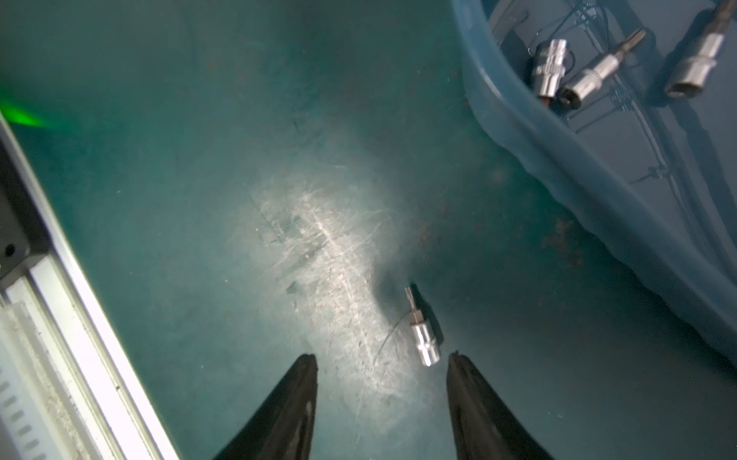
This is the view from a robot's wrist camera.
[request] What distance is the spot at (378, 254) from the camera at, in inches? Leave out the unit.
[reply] 5.4
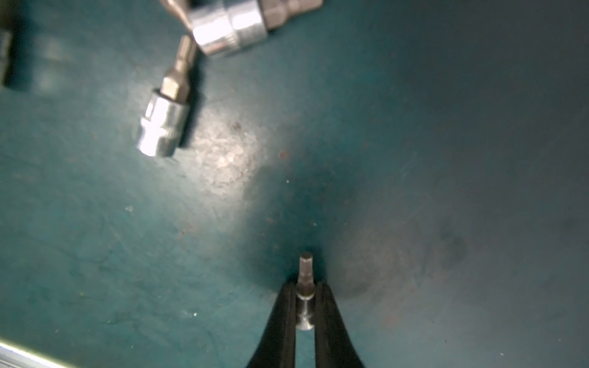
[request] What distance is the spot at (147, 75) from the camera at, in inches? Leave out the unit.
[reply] 2.6
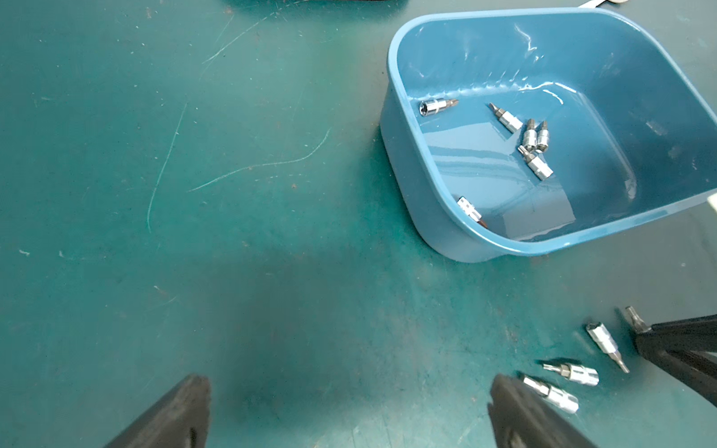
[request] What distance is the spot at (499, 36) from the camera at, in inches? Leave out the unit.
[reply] 9.3
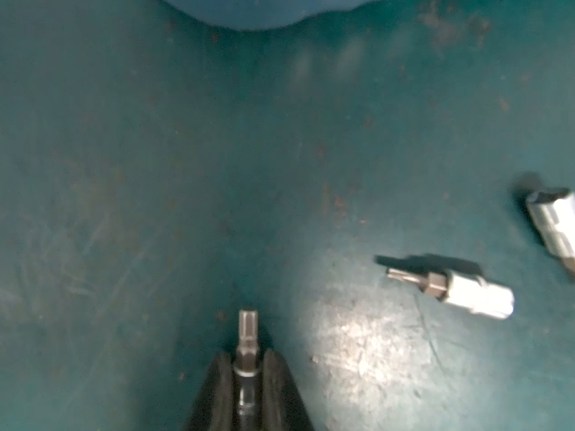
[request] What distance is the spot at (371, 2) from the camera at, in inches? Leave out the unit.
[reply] 3.6
